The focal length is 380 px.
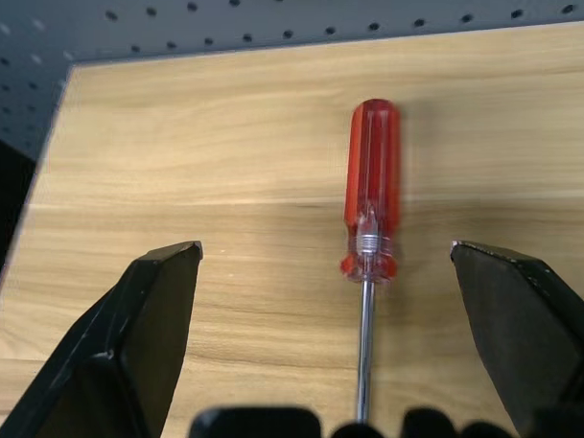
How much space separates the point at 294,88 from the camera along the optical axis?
0.211 meters

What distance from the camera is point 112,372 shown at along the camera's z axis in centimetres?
6.1

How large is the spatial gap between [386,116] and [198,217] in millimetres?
104

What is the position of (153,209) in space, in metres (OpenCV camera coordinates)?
(-0.073, -0.005, 0.200)

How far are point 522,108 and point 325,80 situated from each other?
0.100 m

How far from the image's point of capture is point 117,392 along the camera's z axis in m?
0.062

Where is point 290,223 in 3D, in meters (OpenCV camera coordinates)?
(-0.001, 0.002, 0.181)

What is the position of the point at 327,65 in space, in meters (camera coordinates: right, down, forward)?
(0.020, -0.086, 0.213)

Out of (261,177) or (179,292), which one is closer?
(179,292)

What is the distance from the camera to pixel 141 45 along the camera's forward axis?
0.769 ft

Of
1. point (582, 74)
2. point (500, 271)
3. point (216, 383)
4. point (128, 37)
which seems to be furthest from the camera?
point (128, 37)

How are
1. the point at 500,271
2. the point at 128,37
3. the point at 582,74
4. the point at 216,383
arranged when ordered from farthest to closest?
the point at 128,37 → the point at 582,74 → the point at 216,383 → the point at 500,271

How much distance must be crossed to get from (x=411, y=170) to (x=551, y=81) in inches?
3.33

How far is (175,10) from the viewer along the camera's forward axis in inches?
8.23

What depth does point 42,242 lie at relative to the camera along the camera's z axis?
20.7cm

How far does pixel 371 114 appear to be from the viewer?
0.573 feet

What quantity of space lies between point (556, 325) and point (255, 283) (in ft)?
0.415

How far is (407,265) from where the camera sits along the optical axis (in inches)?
6.40

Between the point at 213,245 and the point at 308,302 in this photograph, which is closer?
the point at 308,302

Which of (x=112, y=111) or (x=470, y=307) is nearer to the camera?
(x=470, y=307)

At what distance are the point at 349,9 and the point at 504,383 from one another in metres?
0.190

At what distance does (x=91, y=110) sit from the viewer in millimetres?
237

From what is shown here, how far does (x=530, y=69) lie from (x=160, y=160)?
19.9 centimetres
